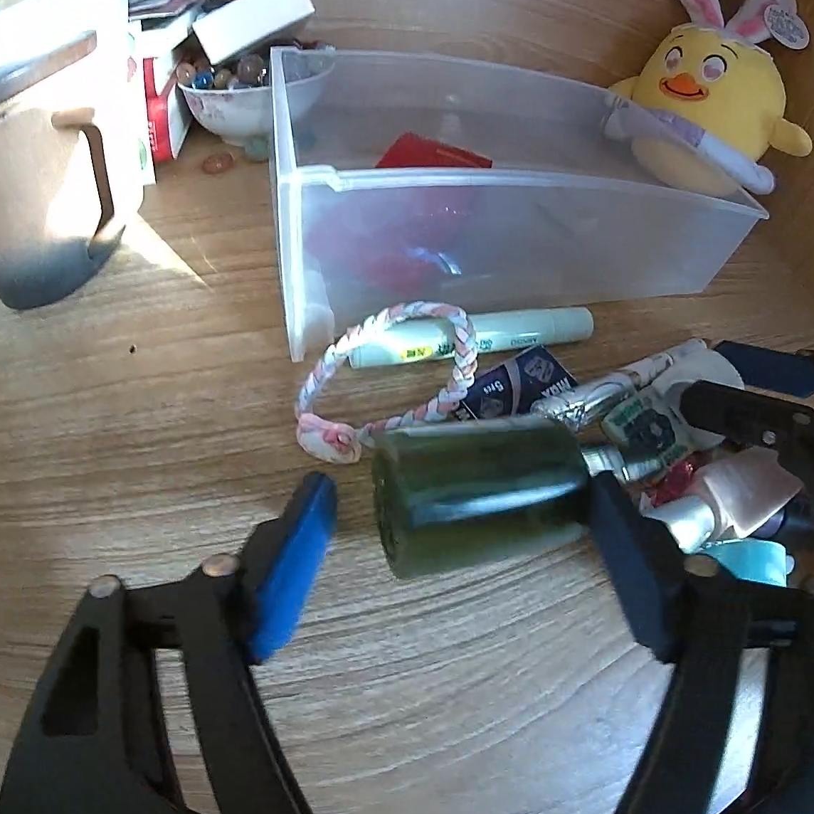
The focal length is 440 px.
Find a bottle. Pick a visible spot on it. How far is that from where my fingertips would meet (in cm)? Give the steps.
Where the fingertips would meet: pixel (462, 483), depth ≈ 13.1 cm
Bottle: pixel (480, 492), depth ≈ 9.8 cm
Forward = object depth - fingertip depth = 9.8 - 13.1 = -3.3 cm
Right of the fingertips ≈ 0.4 cm
Down from the fingertips ≈ -0.7 cm
Straight-line distance = √(forward² + right² + down²) = √((-3.3)² + 0.4² + (-0.7)²) = 3.4 cm
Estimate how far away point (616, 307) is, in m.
0.223
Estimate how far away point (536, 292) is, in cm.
19.2
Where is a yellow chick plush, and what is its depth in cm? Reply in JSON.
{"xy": [709, 74], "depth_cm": 26.4}
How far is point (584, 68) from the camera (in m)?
0.350
